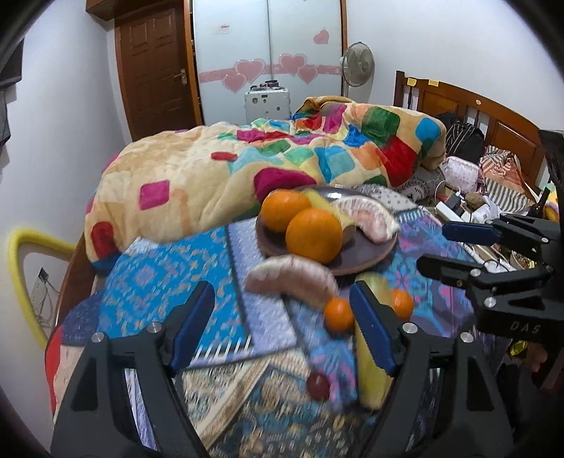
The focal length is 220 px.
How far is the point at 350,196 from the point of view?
343mm

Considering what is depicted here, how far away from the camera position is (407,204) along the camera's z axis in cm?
33.6

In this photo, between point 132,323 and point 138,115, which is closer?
point 132,323

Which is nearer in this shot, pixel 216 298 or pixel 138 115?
pixel 216 298

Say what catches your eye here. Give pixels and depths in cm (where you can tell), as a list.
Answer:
- yellow fruit (373, 373): 12.1 cm
- wooden headboard (475, 112)
- red grape (318, 385): 13.6 cm
- yellow rail (15, 274)

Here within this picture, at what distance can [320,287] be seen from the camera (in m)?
0.20

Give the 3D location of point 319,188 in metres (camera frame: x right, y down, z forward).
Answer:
(0.064, -0.067, 0.364)

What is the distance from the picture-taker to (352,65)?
4.291ft

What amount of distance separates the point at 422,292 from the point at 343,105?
84.3 centimetres

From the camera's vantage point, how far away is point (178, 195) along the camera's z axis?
47.9 centimetres

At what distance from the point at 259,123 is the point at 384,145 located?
0.64 m

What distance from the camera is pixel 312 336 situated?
186 millimetres

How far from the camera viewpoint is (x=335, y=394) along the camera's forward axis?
0.450ft

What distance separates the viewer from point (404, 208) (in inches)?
12.91

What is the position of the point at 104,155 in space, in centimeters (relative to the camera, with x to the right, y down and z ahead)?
(-174.1, -69.5, 148.8)

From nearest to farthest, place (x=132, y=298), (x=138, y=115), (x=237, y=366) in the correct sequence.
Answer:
(x=237, y=366) < (x=132, y=298) < (x=138, y=115)

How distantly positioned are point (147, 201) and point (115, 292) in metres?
0.31

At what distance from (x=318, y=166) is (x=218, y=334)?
0.49 metres
